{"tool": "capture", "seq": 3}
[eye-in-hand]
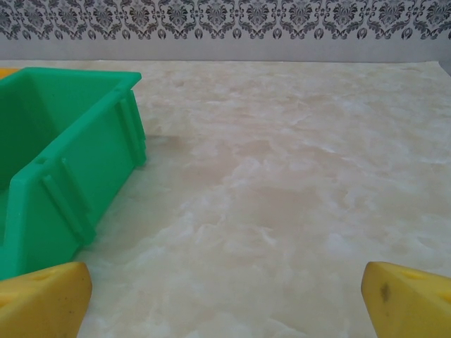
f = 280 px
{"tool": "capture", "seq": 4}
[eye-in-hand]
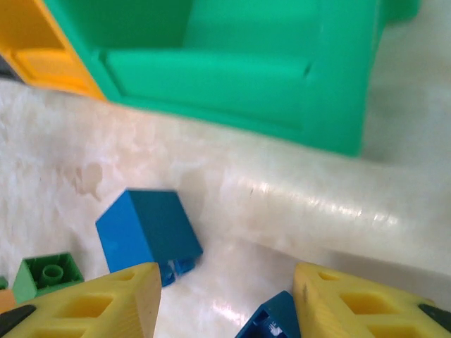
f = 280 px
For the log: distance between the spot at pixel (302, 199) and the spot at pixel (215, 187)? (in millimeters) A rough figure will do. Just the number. 45
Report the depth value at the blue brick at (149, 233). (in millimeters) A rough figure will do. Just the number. 122
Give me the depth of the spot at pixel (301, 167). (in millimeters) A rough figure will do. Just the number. 114
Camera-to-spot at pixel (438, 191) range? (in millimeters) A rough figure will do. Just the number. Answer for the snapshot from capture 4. 87
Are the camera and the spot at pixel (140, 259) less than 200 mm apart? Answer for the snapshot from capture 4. Yes.
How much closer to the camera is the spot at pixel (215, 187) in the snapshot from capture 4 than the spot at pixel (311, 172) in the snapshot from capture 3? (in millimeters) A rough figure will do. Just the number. 115
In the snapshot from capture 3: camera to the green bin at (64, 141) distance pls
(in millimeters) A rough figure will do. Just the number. 164
